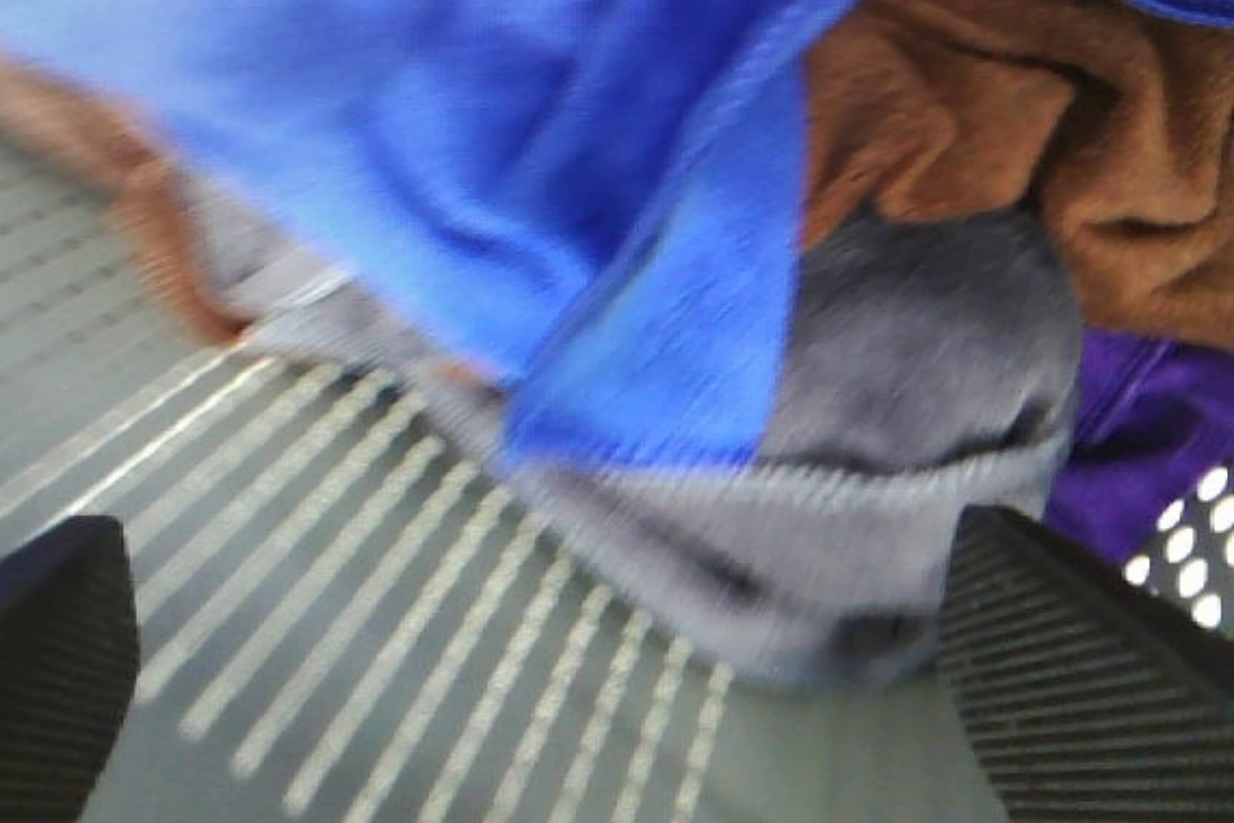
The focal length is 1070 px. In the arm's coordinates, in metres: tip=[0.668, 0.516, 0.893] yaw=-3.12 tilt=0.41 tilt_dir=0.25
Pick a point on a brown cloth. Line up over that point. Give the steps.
Brown cloth: at (975, 120)
Going straight down, the gripper lands at: (696, 325)
Gap right in the picture ≈ 0.037 m
Gap up in the picture ≈ 0.030 m
Picture right, in the arm's axes = (cos(yaw), sin(yaw)) = (cos(-3.12), sin(-3.12)) = (-1.000, -0.022)
Picture up, in the arm's axes = (-sin(yaw), cos(yaw)) = (0.022, -1.000)
Move = gap right · picture right + gap up · picture up = 0.037 · (-1.000, -0.022) + 0.030 · (0.022, -1.000) = (-0.036, -0.031) m
Target = tip + move = (0.668, 0.516) + (-0.036, -0.031) = (0.632, 0.485) m
Distance to move = √((-0.036)² + (-0.031)²) = 0.048 m
Lined up before moving (within 0.02 m)? 0.048 ≥ 0.02, so no
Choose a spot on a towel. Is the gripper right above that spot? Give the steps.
Towel: at (434, 74)
Going straight down, the gripper lands at: (696, 325)
Gap right in the picture ≈ -0.055 m
Gap up in the picture ≈ 0.034 m
Picture right, in the arm's axes = (cos(yaw), sin(yaw)) = (cos(-3.12), sin(-3.12)) = (-1.000, -0.022)
Picture up, in the arm's axes = (-sin(yaw), cos(yaw)) = (0.022, -1.000)
Move = gap right · picture right + gap up · picture up = -0.055 · (-1.000, -0.022) + 0.034 · (0.022, -1.000) = (0.056, -0.033) m
Target = tip + move = (0.668, 0.516) + (0.056, -0.033) = (0.724, 0.483) m
Distance to move = √(0.056² + (-0.033)²) = 0.065 m
Lined up (within 0.02 m)? 0.065 ≥ 0.02, so no
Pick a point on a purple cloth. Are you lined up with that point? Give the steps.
Purple cloth: at (1148, 423)
Going straight down, the gripper lands at: (696, 325)
Gap right in the picture ≈ 0.081 m
Gap up in the picture ≈ -0.033 m
Picture right, in the arm's axes = (cos(yaw), sin(yaw)) = (cos(-3.12), sin(-3.12)) = (-1.000, -0.022)
Picture up, in the arm's axes = (-sin(yaw), cos(yaw)) = (0.022, -1.000)
Move = gap right · picture right + gap up · picture up = 0.081 · (-1.000, -0.022) + (-0.033) · (0.022, -1.000) = (-0.082, 0.031) m
Target = tip + move = (0.668, 0.516) + (-0.082, 0.031) = (0.586, 0.547) m
Distance to move = √((-0.082)² + 0.031²) = 0.088 m
Lined up (within 0.02 m)? 0.088 ≥ 0.02, so no
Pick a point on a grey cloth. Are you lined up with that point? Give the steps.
Grey cloth: at (888, 399)
Going straight down, the gripper lands at: (696, 325)
Gap right in the picture ≈ 0.032 m
Gap up in the picture ≈ -0.017 m
Picture right, in the arm's axes = (cos(yaw), sin(yaw)) = (cos(-3.12), sin(-3.12)) = (-1.000, -0.022)
Picture up, in the arm's axes = (-sin(yaw), cos(yaw)) = (0.022, -1.000)
Move = gap right · picture right + gap up · picture up = 0.032 · (-1.000, -0.022) + (-0.017) · (0.022, -1.000) = (-0.032, 0.016) m
Target = tip + move = (0.668, 0.516) + (-0.032, 0.016) = (0.636, 0.532) m
Distance to move = √((-0.032)² + 0.016²) = 0.036 m
Lined up (within 0.02 m)? 0.036 ≥ 0.02, so no
